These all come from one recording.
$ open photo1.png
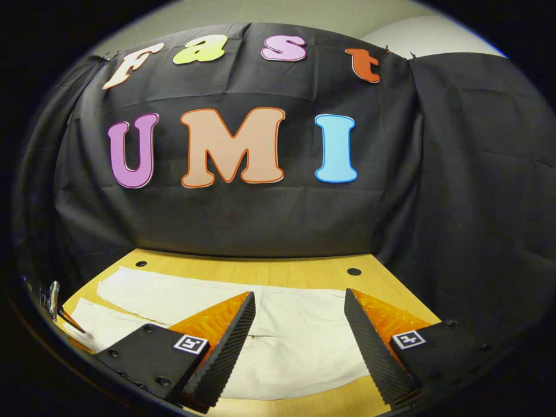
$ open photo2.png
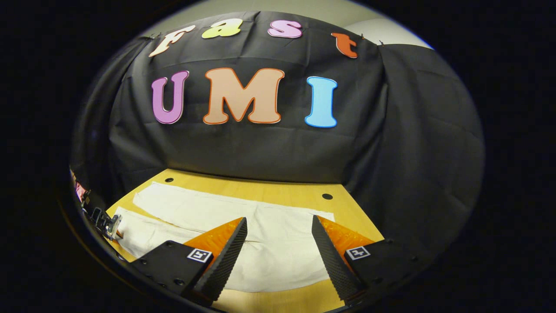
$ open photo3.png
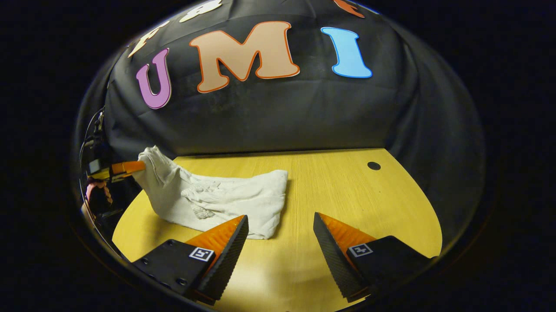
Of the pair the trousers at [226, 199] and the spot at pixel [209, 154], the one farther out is the spot at pixel [209, 154].
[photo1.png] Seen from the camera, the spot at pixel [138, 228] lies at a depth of 68 cm.
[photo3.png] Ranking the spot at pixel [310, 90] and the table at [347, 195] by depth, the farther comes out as the spot at pixel [310, 90].
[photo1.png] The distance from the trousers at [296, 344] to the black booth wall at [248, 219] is 50 cm.
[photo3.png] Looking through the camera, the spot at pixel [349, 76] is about 37 cm away.
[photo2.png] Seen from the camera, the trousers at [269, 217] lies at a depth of 47 cm.
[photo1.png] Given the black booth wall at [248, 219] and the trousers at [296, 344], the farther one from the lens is the black booth wall.
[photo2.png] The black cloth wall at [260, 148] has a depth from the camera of 67 cm.
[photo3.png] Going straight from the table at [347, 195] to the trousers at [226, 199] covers 33 cm.
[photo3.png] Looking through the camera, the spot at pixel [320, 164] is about 50 cm away.
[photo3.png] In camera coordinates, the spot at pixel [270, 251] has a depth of 24 cm.
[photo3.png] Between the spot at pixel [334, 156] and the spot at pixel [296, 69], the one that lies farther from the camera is the spot at pixel [334, 156].
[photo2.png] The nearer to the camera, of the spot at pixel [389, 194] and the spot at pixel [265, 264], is the spot at pixel [265, 264].
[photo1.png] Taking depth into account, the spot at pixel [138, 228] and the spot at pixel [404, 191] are 120 cm apart.
